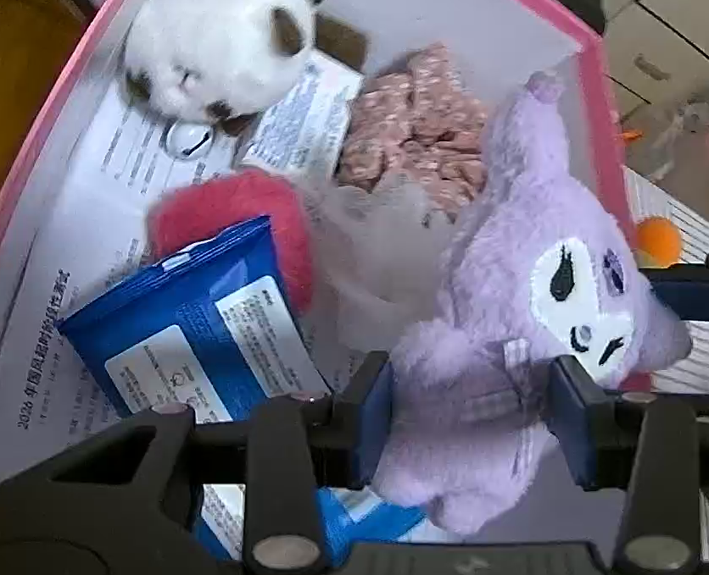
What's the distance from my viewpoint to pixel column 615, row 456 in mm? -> 101
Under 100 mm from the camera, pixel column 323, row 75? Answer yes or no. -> No.
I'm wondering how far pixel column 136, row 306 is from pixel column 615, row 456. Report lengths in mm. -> 151
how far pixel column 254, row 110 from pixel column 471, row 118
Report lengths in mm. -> 111
